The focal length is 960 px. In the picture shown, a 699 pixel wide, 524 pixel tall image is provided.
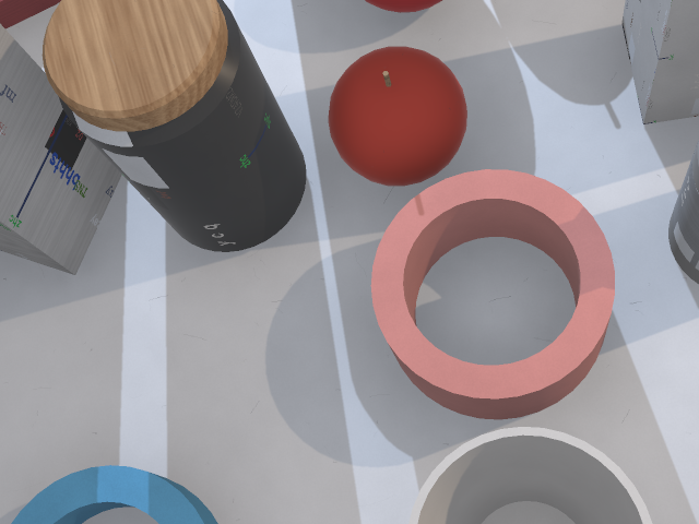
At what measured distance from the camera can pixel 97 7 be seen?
1.236 ft

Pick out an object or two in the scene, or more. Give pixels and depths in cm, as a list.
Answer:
- jar [179, 114]: 36.8 cm

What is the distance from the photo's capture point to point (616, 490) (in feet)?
1.093

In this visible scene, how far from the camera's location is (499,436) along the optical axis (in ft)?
1.101

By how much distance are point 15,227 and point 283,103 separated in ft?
0.512

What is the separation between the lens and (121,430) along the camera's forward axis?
472 mm

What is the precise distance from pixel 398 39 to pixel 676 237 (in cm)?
18.3

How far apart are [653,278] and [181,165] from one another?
22.4 centimetres

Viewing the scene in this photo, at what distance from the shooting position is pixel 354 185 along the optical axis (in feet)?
1.621

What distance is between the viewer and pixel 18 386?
490mm

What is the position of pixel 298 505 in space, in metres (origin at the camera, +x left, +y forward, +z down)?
(0.024, 0.445, 0.113)

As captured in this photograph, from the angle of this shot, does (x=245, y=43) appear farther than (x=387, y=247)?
No

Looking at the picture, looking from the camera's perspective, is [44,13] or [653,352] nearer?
[653,352]

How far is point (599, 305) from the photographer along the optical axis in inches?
15.84

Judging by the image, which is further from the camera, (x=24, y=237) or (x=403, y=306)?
(x=24, y=237)

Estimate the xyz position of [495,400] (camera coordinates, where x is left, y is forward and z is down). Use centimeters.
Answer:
(-6.1, 39.9, 5.7)

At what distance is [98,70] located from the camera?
36.7 centimetres

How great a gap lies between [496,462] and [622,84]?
0.733 feet
